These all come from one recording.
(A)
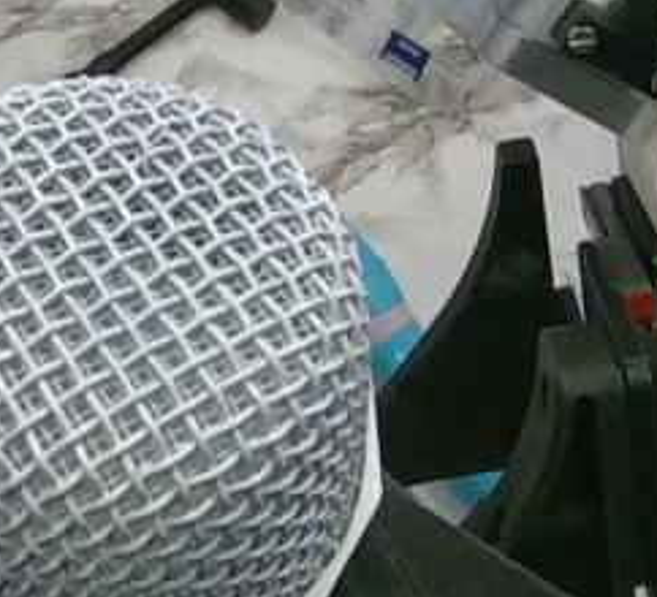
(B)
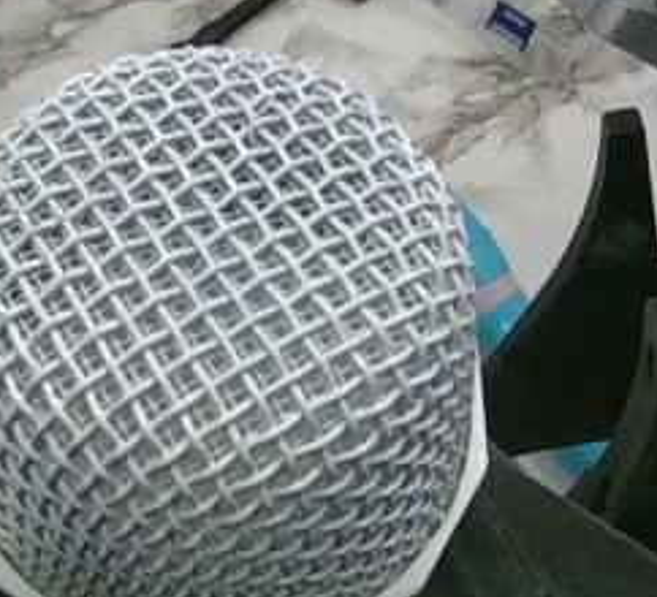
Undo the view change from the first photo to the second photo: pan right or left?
right

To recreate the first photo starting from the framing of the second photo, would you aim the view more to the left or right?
right

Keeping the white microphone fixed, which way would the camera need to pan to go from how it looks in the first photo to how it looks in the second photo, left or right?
left

